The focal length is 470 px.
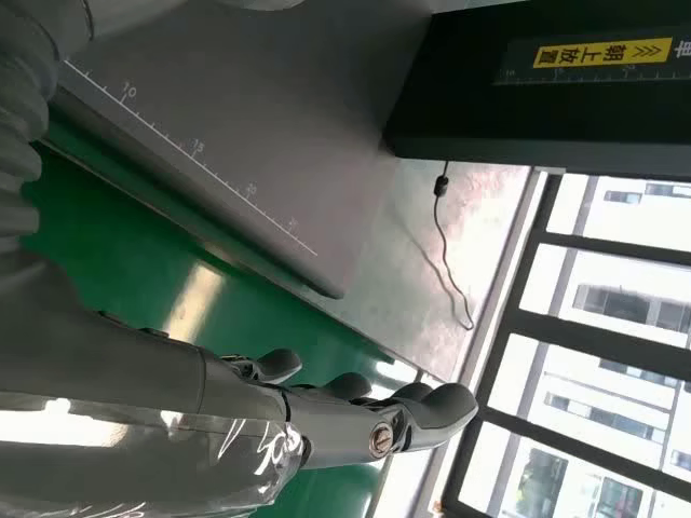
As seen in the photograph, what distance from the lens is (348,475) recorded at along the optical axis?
62.4 centimetres

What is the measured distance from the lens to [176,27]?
0.896 ft

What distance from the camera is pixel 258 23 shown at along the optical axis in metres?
0.320

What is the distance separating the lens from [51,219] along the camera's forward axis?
11.45 inches
